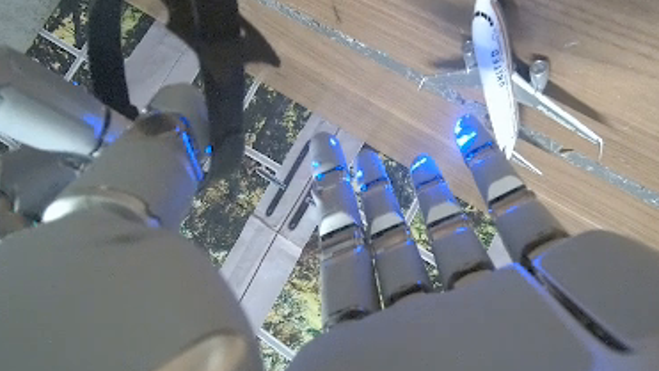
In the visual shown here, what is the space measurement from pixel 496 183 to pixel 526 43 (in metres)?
0.12

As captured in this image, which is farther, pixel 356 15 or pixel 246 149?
pixel 246 149

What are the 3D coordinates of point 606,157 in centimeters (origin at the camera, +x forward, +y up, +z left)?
(22.8, 1.7, -17.8)

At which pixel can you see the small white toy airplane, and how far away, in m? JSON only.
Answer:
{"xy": [508, 78], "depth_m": 0.202}

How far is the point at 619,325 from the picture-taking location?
2.14 inches

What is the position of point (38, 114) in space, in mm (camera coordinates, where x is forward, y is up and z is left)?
(123, 17, 76)

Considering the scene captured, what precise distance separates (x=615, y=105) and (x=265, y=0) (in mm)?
301

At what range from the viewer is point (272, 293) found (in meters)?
0.57

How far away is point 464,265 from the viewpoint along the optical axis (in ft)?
0.33

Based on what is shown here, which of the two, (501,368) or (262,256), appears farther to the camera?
(262,256)

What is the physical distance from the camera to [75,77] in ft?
2.76

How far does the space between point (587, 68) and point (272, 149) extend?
50.6cm

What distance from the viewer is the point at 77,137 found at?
0.13 m

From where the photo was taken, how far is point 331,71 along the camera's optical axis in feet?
1.39

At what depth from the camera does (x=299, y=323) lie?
1.798ft

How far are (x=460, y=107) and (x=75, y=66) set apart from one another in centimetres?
79.8

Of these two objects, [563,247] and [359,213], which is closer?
[563,247]

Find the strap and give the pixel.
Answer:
[203,0]

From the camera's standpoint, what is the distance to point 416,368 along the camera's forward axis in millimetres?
64
